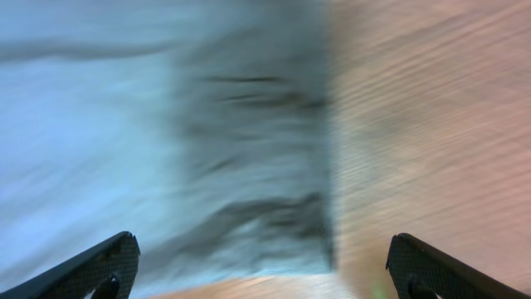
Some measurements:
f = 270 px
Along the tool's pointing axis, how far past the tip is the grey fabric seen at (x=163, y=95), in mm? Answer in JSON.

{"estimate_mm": 96}

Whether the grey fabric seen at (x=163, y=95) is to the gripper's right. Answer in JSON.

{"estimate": false}

